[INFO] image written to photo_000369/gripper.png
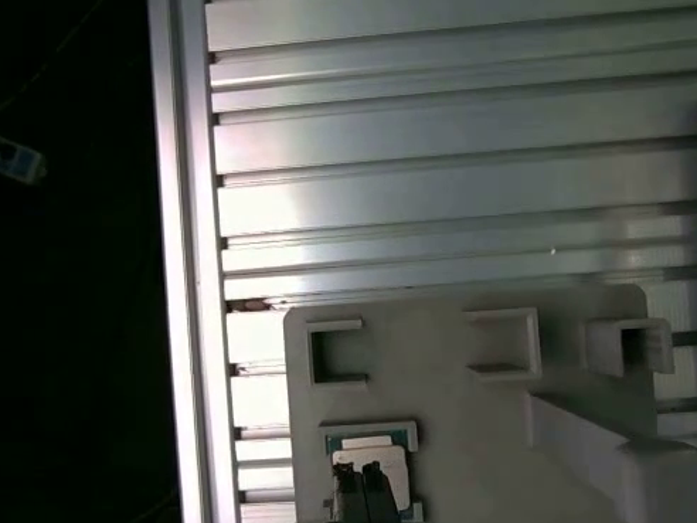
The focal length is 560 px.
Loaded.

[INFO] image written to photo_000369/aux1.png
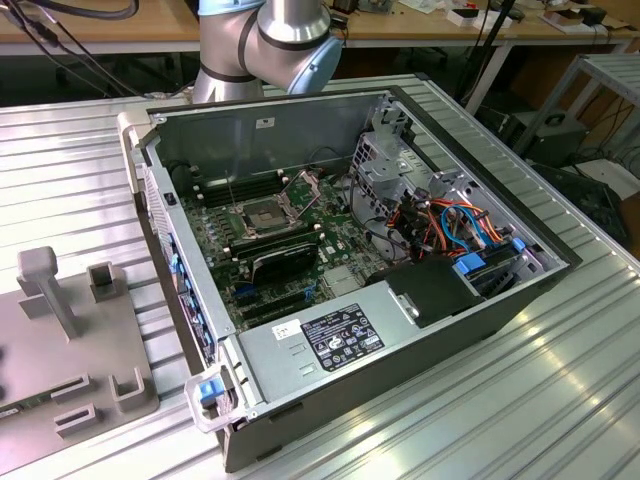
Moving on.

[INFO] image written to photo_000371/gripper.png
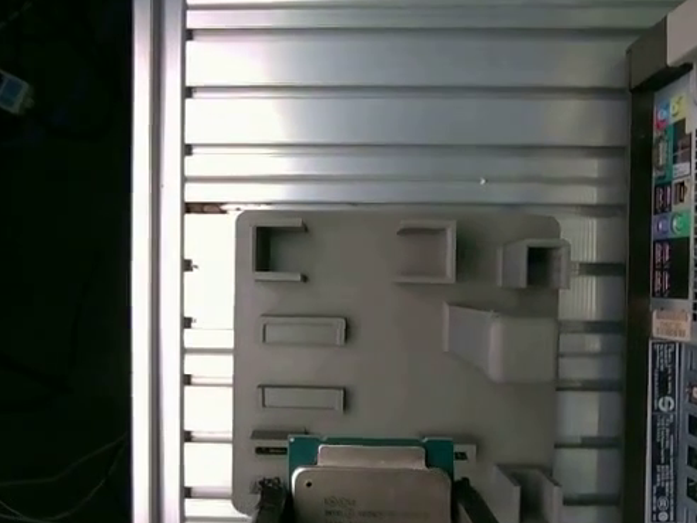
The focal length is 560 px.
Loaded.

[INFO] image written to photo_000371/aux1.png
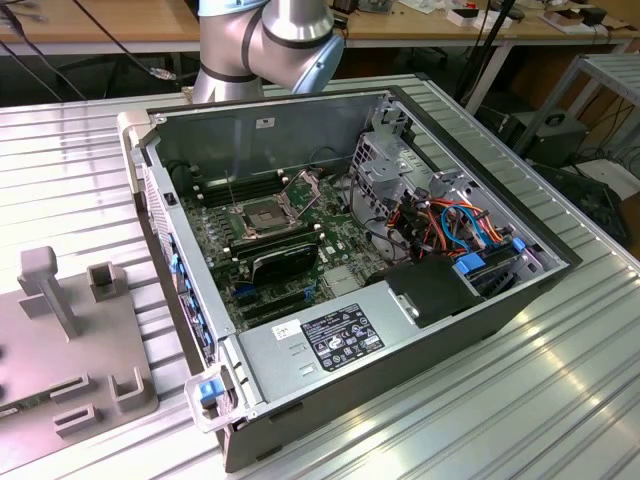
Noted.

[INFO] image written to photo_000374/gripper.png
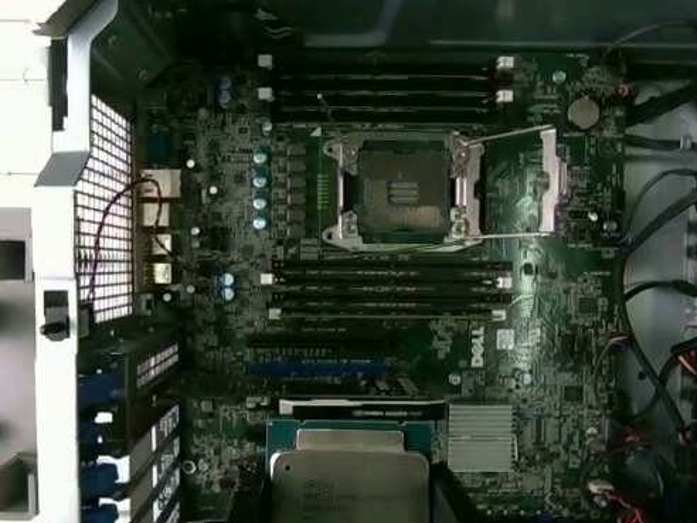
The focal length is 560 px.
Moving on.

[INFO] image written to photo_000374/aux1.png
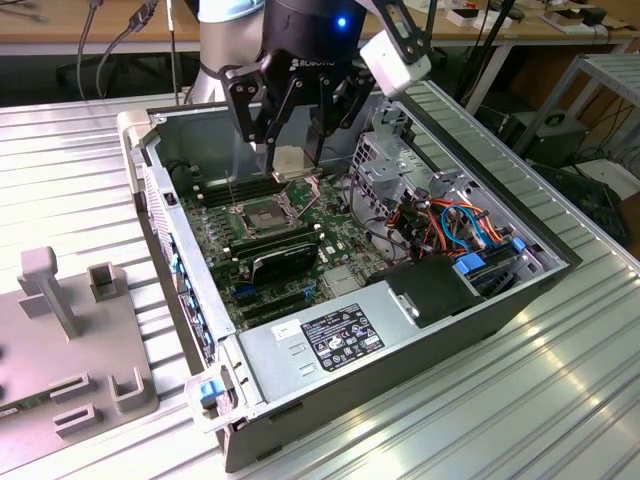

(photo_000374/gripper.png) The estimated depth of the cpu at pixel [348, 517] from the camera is 14.5 centimeters.
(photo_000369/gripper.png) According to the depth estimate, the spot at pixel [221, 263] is 35.2 centimeters from the camera.
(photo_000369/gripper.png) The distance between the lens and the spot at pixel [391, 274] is 34.9 centimeters.
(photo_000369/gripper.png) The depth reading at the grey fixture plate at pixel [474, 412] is 33.4 centimeters.
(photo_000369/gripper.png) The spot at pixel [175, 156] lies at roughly 35.3 centimeters from the camera.
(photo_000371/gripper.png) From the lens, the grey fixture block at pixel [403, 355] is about 37.7 centimeters away.
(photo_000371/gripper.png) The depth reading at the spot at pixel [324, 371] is 37.3 centimeters.
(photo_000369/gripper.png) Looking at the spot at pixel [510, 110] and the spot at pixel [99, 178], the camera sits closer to the spot at pixel [510, 110].
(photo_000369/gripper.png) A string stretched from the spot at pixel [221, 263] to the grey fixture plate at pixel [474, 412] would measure 17.9 centimeters.
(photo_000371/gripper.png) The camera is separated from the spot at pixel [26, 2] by 119.6 centimeters.
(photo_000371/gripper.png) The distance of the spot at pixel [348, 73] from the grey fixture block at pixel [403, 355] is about 19.4 centimeters.
